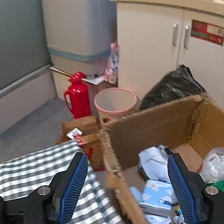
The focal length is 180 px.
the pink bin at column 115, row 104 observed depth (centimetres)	103.6
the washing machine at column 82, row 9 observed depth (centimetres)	79.2
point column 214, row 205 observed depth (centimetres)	6.1
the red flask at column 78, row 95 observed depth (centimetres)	98.5
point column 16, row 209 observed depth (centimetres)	6.8
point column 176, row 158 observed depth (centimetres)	10.4
